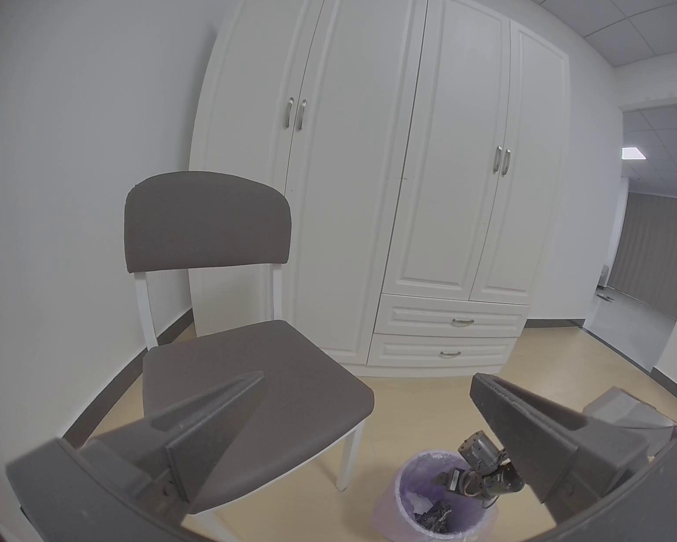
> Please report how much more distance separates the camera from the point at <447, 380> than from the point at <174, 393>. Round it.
27 inches.
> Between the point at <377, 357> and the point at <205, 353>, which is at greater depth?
The point at <377, 357>.
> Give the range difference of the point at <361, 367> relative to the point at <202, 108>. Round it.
13 inches.
